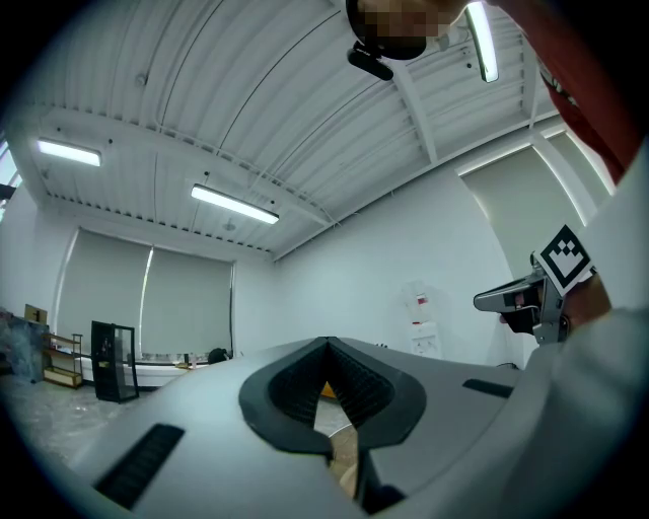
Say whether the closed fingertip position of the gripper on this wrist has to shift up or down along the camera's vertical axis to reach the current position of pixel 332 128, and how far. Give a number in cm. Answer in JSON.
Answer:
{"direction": "up", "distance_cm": 152.0}

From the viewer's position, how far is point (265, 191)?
1790mm

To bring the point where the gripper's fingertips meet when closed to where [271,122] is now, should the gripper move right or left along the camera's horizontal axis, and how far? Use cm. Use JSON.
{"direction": "left", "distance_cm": 55.7}

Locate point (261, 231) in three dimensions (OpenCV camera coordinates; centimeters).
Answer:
(-139.5, -65.0, 317.6)

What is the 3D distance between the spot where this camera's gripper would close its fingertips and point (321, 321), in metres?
2.73

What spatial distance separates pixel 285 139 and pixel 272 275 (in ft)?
9.62

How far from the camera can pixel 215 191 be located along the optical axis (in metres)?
1.46

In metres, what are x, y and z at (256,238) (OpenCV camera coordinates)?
(-1.615, -0.531, 3.397)

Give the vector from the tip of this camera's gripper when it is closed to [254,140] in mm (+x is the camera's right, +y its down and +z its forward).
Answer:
(-795, -1397, 1242)

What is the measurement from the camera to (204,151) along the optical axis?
1.18 meters

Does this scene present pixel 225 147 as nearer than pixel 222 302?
Yes

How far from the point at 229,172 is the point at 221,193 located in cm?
25.4

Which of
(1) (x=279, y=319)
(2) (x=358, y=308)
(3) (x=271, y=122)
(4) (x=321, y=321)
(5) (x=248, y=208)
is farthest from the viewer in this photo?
(1) (x=279, y=319)

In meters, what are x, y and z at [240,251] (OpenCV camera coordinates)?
(-1.914, -0.215, 3.234)

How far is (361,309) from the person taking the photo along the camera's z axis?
2202mm

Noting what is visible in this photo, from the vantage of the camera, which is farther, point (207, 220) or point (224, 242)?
point (224, 242)

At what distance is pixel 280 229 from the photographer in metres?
3.22

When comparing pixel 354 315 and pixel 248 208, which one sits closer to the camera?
pixel 248 208

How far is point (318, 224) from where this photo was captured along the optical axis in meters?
2.95

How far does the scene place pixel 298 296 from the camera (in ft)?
10.22

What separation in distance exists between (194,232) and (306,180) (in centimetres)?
261.5

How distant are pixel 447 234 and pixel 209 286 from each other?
4.07 m

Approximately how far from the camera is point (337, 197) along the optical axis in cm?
247.7

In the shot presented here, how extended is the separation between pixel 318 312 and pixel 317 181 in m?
2.21

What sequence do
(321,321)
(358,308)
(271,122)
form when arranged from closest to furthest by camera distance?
1. (271,122)
2. (358,308)
3. (321,321)

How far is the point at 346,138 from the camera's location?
1.52 m

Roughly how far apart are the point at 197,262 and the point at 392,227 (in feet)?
11.83
